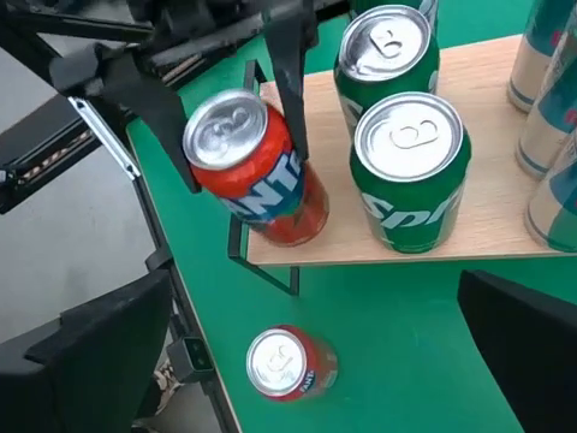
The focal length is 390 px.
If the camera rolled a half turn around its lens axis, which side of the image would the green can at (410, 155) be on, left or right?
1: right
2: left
2
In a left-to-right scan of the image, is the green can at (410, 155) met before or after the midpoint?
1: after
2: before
1
